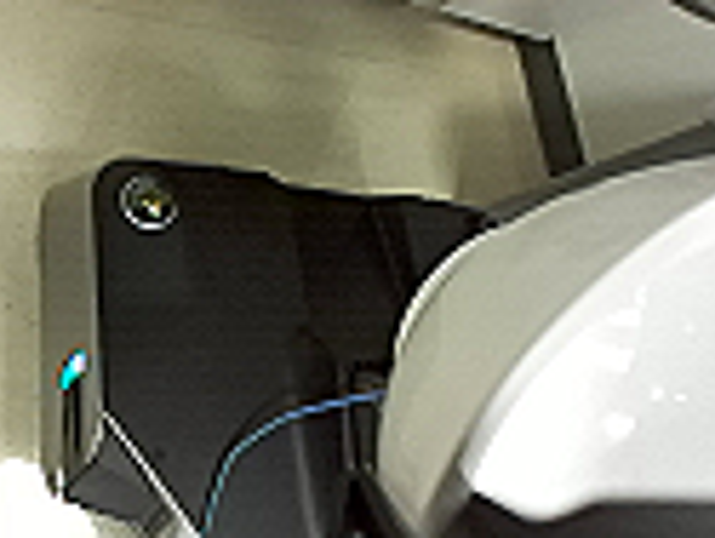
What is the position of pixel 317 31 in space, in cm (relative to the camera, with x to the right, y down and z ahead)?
(-8.8, -51.2, 111.5)

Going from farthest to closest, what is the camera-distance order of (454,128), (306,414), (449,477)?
(454,128)
(306,414)
(449,477)

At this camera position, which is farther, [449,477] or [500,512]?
[449,477]

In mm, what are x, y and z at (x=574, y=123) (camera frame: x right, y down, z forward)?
(609, -413, 1532)

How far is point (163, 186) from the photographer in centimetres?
51.1

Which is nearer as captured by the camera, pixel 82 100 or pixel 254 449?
pixel 254 449

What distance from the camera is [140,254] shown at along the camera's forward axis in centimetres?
48.2

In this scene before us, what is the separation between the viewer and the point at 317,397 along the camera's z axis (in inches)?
21.04

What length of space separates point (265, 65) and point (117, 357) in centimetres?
74.7

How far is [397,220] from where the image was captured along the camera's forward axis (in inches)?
29.50

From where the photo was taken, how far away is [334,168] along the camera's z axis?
1063mm

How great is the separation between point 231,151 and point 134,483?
2.086ft

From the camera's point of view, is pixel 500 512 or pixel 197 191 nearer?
pixel 500 512

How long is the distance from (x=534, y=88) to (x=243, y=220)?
1.272m

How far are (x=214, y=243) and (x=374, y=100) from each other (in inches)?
29.79

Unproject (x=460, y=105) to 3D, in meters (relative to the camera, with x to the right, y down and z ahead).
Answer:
(0.261, -0.419, 1.365)

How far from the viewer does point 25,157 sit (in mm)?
719

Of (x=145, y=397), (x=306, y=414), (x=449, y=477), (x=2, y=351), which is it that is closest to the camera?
(x=449, y=477)

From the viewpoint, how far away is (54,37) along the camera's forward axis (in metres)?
0.781

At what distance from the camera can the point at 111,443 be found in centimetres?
42.2

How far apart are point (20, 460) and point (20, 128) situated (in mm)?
470

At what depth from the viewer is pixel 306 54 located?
1.081 metres

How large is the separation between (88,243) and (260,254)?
0.172 metres
